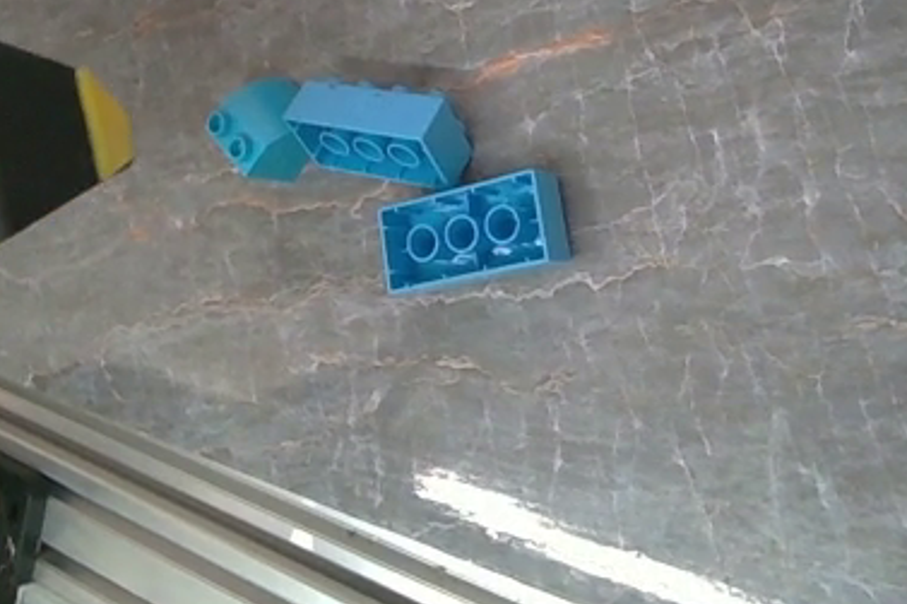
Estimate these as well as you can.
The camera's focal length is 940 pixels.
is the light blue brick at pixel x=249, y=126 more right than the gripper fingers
Nope.
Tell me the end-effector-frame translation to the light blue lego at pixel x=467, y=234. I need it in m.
0.001 to the left / 0.094 down / 0.219 forward
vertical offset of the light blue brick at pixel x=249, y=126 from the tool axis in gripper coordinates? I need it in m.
0.076 down
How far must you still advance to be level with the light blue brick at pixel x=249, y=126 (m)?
0.271
